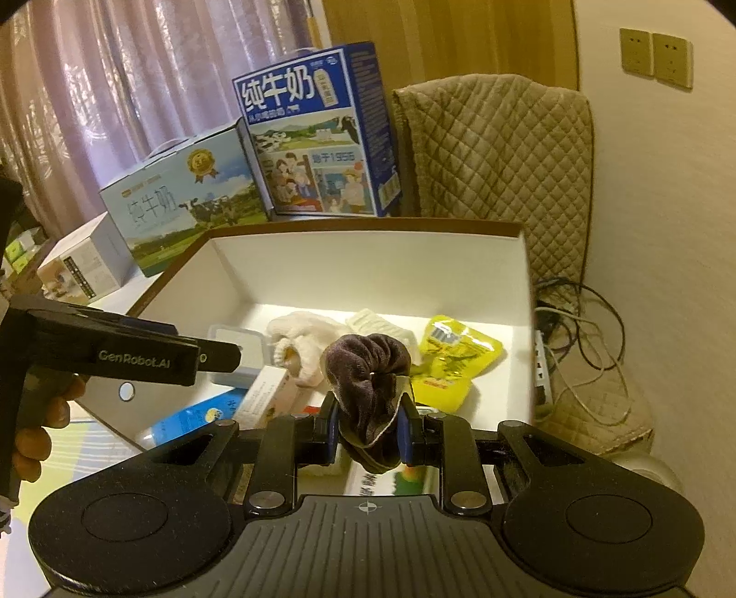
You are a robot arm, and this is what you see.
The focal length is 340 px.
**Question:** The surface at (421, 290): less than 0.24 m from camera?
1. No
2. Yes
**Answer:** 1

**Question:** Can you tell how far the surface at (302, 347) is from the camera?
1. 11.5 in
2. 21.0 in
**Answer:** 1

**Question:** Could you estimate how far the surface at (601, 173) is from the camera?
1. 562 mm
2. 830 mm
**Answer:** 1

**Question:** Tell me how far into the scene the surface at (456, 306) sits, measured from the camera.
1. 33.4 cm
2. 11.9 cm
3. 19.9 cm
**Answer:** 1

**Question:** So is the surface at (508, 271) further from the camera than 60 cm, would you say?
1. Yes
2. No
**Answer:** 2

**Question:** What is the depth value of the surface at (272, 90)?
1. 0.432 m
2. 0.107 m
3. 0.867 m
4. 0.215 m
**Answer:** 1

